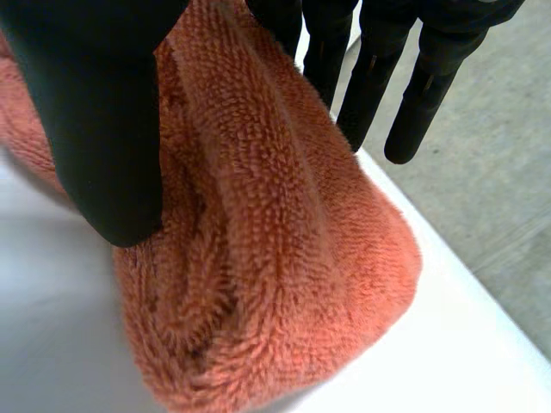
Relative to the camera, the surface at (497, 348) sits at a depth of 34.0 cm.
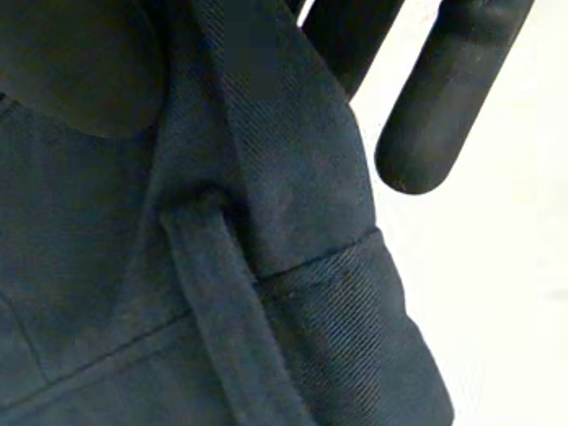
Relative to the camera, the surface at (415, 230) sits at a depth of 74.7 cm.
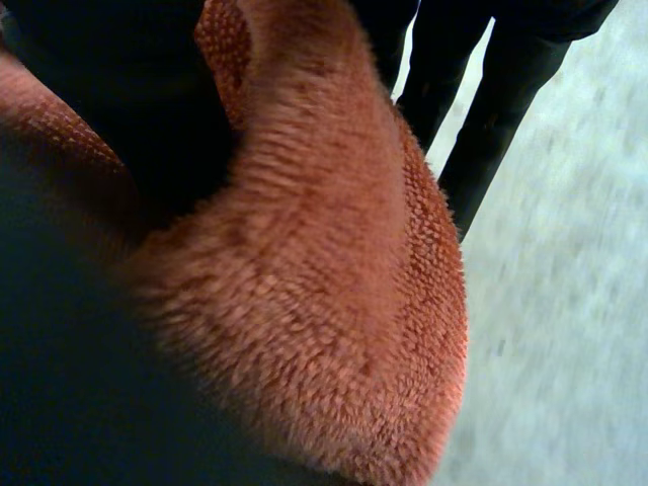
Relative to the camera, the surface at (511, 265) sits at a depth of 52.2 cm.
